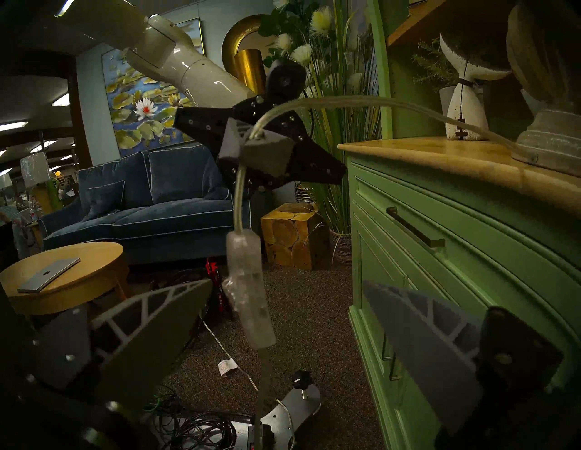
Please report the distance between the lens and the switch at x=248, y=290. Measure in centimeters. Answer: 10.8 cm.
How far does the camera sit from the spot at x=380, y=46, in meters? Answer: 0.611 m.
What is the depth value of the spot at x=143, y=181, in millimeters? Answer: 1925 mm.
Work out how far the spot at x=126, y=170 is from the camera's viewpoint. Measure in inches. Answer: 75.0 in.
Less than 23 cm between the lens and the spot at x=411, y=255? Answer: No.
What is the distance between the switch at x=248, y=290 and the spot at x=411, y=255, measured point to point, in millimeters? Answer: 368 mm.
